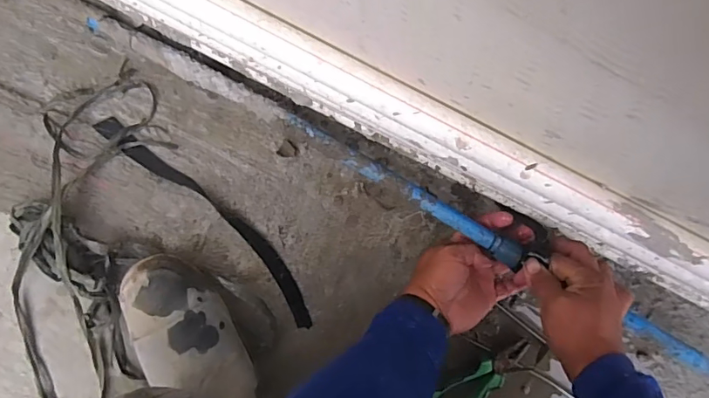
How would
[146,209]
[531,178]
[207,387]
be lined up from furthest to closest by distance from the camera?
[146,209]
[207,387]
[531,178]

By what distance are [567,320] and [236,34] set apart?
1.250 feet

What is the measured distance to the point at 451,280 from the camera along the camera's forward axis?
21.08 inches

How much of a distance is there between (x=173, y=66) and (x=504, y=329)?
20.32 inches

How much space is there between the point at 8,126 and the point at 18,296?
20.6 centimetres

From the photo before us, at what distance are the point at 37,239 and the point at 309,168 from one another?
33.7 centimetres

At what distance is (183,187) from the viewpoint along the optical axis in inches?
23.74

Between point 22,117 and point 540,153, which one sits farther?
point 22,117

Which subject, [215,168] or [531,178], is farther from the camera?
[215,168]

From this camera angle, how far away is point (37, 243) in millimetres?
593

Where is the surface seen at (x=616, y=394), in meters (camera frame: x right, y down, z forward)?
(0.212, 0.159, 0.408)

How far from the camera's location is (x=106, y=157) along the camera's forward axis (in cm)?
58.7

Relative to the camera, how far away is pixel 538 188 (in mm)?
363

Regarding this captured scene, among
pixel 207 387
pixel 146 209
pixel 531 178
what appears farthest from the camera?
pixel 146 209

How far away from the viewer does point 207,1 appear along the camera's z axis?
1.097 feet

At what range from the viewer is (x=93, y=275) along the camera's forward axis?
23.43 inches

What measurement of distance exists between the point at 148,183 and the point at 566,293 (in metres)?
0.481

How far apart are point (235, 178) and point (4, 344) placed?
0.355m

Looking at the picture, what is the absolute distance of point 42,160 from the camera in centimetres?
58.8

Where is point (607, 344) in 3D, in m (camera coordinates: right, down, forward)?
(0.231, 0.133, 0.460)

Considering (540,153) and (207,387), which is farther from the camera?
(207,387)

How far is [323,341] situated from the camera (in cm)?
64.1

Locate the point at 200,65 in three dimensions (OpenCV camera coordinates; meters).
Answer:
(-0.173, -0.150, 0.556)
